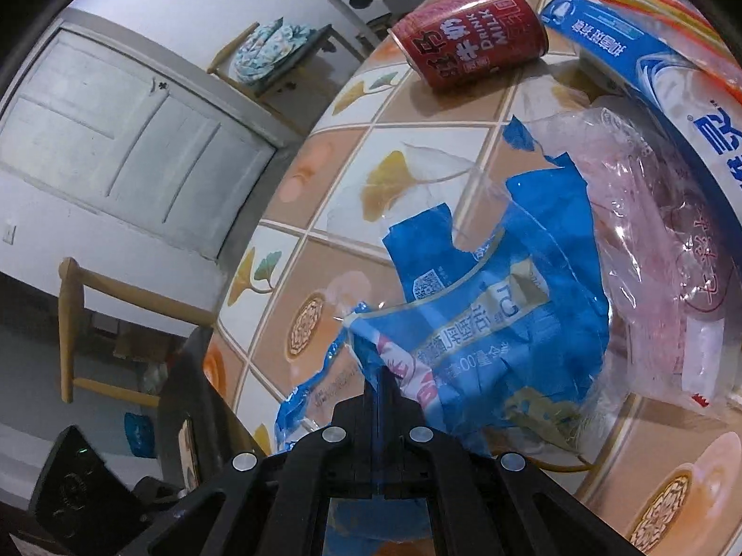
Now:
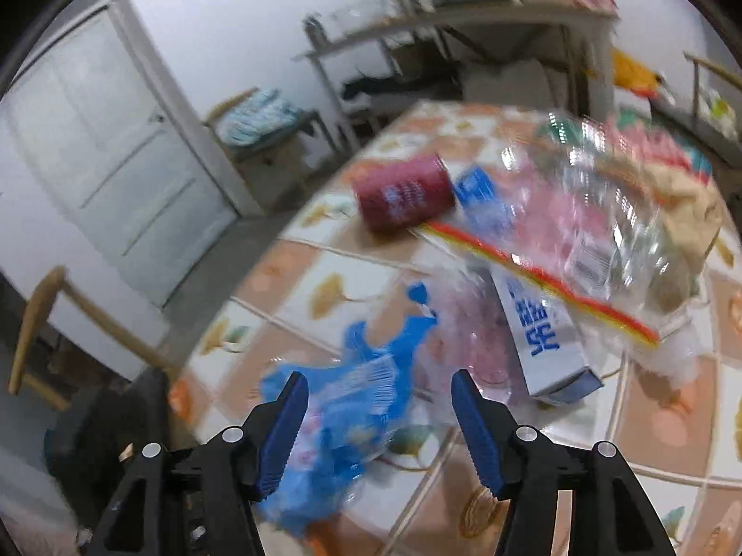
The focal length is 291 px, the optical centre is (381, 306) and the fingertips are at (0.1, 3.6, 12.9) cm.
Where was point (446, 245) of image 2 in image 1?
[549, 92]
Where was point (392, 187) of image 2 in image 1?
[452, 19]
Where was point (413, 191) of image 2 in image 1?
[485, 23]
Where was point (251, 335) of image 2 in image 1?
[284, 263]
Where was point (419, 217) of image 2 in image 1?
[499, 63]
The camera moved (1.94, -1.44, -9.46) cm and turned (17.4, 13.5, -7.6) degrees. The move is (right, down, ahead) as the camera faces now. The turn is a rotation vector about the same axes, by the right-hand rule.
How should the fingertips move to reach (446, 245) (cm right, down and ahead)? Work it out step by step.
Match in image 1: (549, 92)
Lens distortion: too large to triangulate
Estimated depth ≈ 26.6 cm
Right of the camera ≈ 6.2 cm
Down from the camera ≈ -5.8 cm
Offset = (right, down, depth) − fingertips = (6.2, -5.8, 26.6) − (0.1, 3.6, 12.9) = (6.1, -9.4, 13.7) cm
Is that point where the fingertips would close? no
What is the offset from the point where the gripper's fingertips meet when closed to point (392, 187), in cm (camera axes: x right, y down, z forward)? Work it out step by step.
Match in image 1: (452, 19)
Lens distortion: too large to triangulate
Estimated depth ≈ 25.5 cm
Right of the camera ≈ 1.0 cm
Down from the camera ≈ -11.1 cm
Offset = (right, down, depth) − fingertips = (1.0, -11.1, 25.5) − (0.1, 3.6, 12.9) = (0.9, -14.7, 12.6) cm
Is that point where the fingertips would close? no
